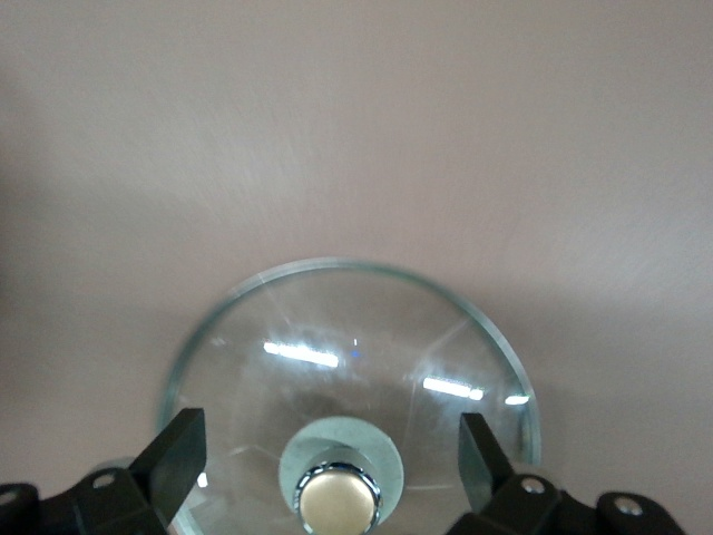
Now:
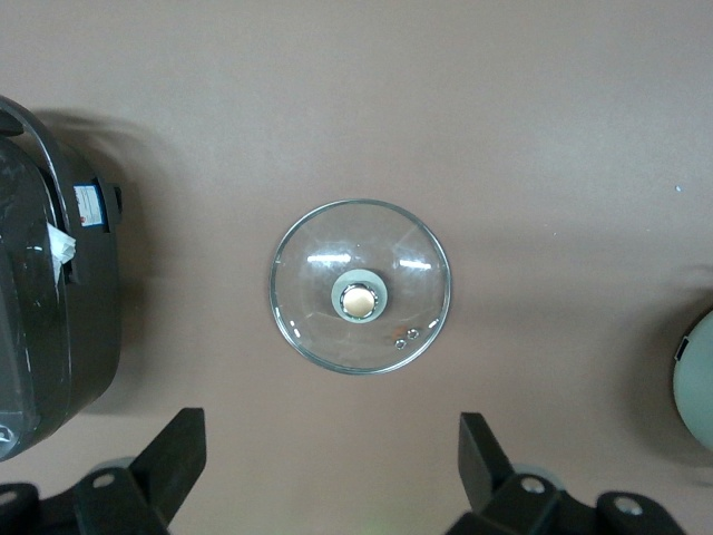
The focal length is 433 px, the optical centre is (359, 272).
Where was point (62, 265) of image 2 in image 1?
out of view
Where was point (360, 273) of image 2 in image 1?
[349, 428]
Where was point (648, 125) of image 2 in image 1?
out of view
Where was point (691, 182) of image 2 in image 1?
out of view
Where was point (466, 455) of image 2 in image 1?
on the gripper
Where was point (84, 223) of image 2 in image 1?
out of view
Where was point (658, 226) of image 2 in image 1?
out of view
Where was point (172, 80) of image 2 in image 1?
out of view
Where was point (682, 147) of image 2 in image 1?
out of view
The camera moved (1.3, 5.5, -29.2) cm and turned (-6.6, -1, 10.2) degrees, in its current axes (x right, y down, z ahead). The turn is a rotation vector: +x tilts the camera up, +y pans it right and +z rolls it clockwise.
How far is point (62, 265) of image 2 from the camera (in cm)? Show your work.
Same point in image 1: out of view, so can't triangulate
Depth by eye: about 42.7 cm
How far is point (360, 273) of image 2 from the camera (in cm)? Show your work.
Same point in image 1: (349, 428)
Lens distortion: small
Corrected for the turn = (349, 428) rotated by (6.6, 1, -10.2) degrees = (379, 373)
Parallax in y = 373 - 273 = 100 px
Pixels from centre = 373 - 272 = 101 px
Depth = (focal length * move down - pixels from centre * move ahead) / parallax = (433 * 5.5 - 101 * (-29.2)) / 100 = (2381.5 - (-2949.2)) / 100 = 5330.7 / 100 = 53.3 cm
